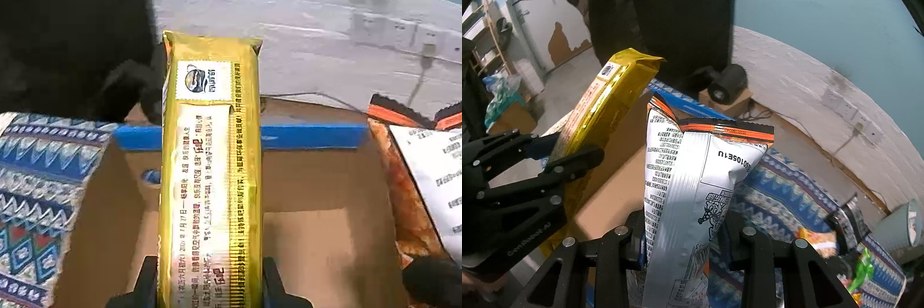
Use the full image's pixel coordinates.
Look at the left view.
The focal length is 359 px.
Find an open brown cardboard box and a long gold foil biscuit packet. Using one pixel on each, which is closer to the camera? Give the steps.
Open brown cardboard box: pixel (324, 189), depth ≈ 33.1 cm
Long gold foil biscuit packet: pixel (211, 248), depth ≈ 10.2 cm
Compare the depths: 10.2 < 33.1
Closer to the camera: long gold foil biscuit packet
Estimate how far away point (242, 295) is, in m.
0.10
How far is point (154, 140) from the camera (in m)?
0.31
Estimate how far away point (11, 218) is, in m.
0.37
